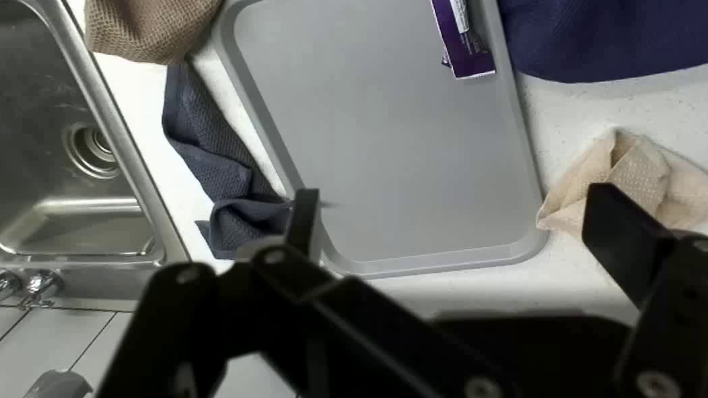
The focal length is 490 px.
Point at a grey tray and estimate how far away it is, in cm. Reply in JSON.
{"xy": [357, 115], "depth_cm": 57.3}
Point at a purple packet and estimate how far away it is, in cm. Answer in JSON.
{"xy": [453, 7], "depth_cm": 45.7}
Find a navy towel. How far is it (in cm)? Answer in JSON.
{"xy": [632, 0], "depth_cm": 43.4}
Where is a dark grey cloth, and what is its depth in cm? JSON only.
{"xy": [214, 149], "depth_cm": 61.6}
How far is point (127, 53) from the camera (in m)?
0.507
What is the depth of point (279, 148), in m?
0.614
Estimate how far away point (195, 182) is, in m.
0.689
